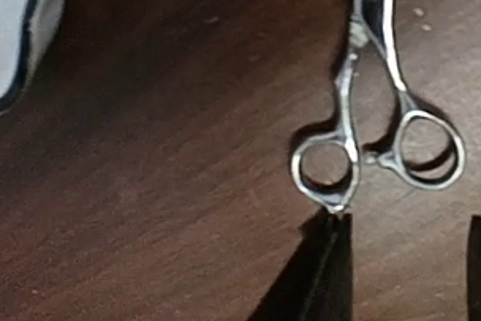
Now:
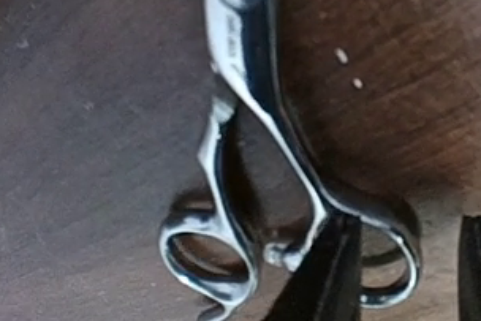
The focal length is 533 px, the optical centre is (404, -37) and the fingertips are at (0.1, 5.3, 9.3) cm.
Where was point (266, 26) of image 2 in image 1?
out of view
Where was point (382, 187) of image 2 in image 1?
[438, 99]
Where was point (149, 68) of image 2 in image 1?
[301, 31]
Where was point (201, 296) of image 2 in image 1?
[314, 205]
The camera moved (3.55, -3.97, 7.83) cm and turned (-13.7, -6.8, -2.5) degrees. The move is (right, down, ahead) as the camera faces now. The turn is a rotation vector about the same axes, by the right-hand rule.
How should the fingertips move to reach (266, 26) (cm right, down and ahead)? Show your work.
Same point in image 1: out of view, so can't triangulate
Estimated depth ≈ 8.3 cm
Right of the camera = (x - centre x) * depth / focal length = (266 - 404) * 8.3 / 533 = -2.1 cm
Down from the camera = (y - centre y) * depth / focal length = (26 - (-37)) * 8.3 / 533 = 1.0 cm
Offset = (right, down, depth) - fingertips = (-2.1, 1.0, 8.3) - (0.1, 5.3, 9.3) = (-2.2, -4.3, -1.0) cm
Between the fingers? no
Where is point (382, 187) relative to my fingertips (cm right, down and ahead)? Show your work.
Same point in image 1: (438, 99)
Lens distortion: large, but it has little effect on this depth
Corrected for the turn = (438, 99) rotated by (13.7, 6.8, 2.5) degrees = (497, -28)
Parallax in y = -28 - 187 = -215 px
Pixels from centre = -28 - (-37) = 9 px
Depth = (focal length * move down - pixels from centre * move ahead) / parallax = (533 * (-3.97) - 9 * 7.83) / (-215) = (-2116.01 - 70.47) / (-215) = -2186.48 / (-215) = 10.2 cm
Right of the camera ≈ -0.5 cm
Down from the camera ≈ 4.6 cm
Offset = (right, down, depth) - fingertips = (-0.5, 4.6, 10.2) - (0.1, 5.3, 9.3) = (-0.6, -0.7, 0.9) cm
Between the fingers? maybe
